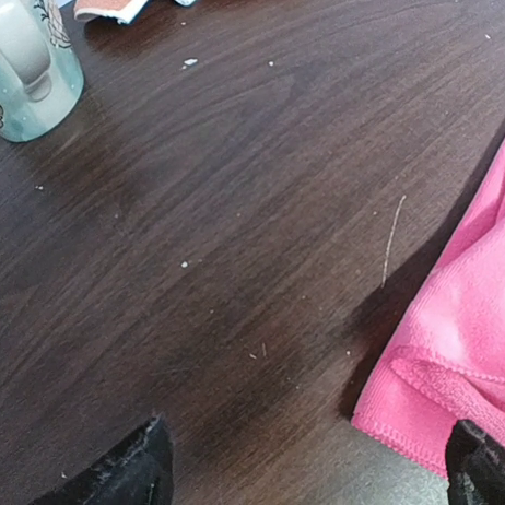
Turning the photo 90 degrees so its right edge becomes the bottom, would the shell-print mug at pixel (13, 67) be above or below the gripper?
Answer:
above
Which vertical rule-of-thirds line is the shell-print mug at pixel (13, 67) farther from: left or right?
Answer:
right
